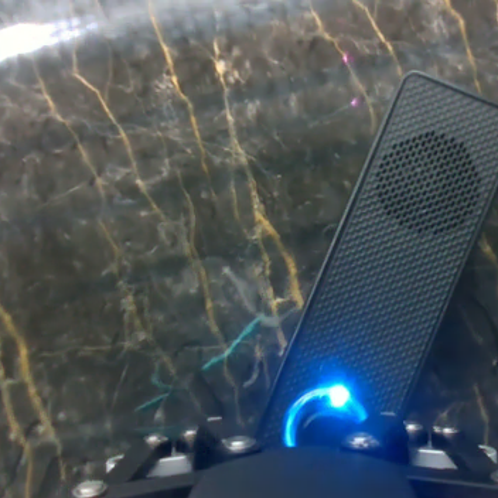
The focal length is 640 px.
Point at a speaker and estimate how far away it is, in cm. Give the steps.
Pixel: (450, 135)
Opposite edges: (329, 252), (447, 302)
Span in the image = √((447 - 329)² + (302 - 252)²) = 128 px
True span ≈ 5.5 cm
Distance from the camera = focal length × true span / span in the image = 640 × 5.5 / 128 = 27.5 cm
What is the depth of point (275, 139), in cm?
33.0
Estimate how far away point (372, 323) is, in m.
0.271
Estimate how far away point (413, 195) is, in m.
0.271
